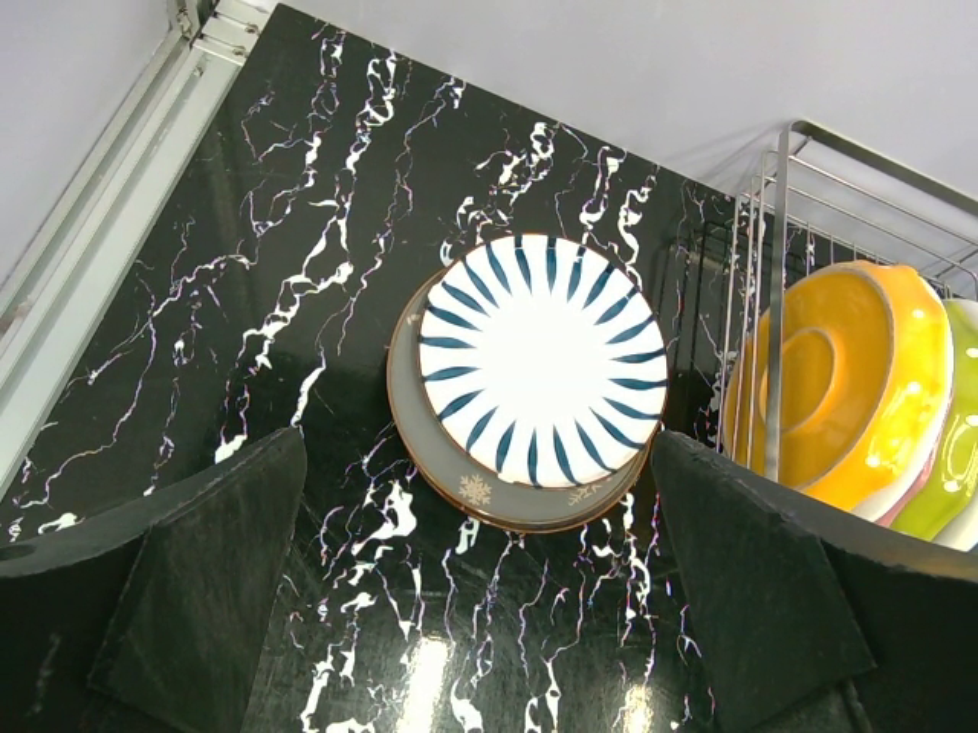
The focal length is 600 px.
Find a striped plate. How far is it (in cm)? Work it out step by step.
Location: (541, 355)
Opposite edges: (501, 239), (583, 483)
Apparent size = √((583 − 501)² + (483 − 239)²) = 257 px
Physical size ≈ 19.9 cm
Depth = focal length × physical size ÷ apparent size = 600 × 19.9 ÷ 257 = 46.5 cm
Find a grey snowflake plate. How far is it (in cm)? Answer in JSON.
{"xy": [517, 507], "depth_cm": 42.0}
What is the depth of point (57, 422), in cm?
38.1
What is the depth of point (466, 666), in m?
0.406
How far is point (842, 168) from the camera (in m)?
0.563
